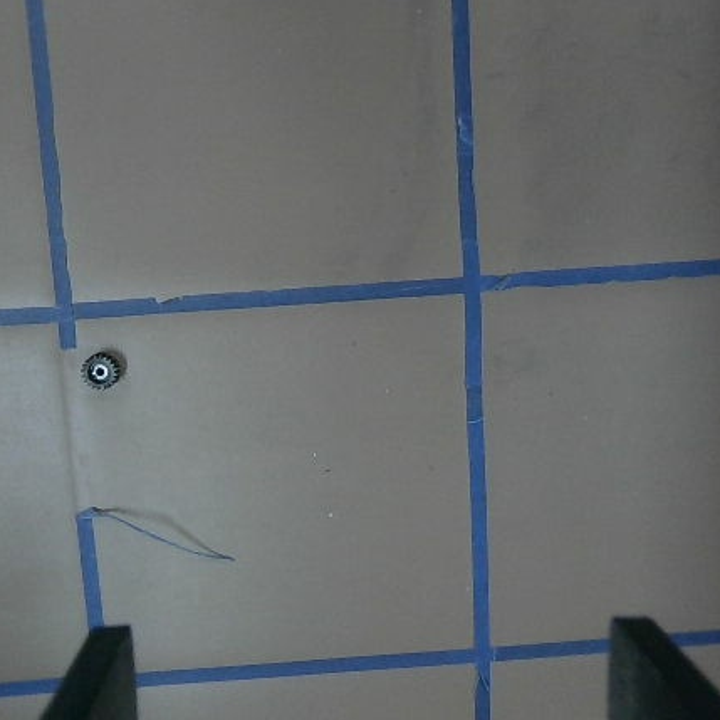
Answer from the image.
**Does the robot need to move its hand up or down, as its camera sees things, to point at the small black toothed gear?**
Up

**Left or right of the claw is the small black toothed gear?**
Left

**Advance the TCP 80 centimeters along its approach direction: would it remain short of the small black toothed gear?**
No

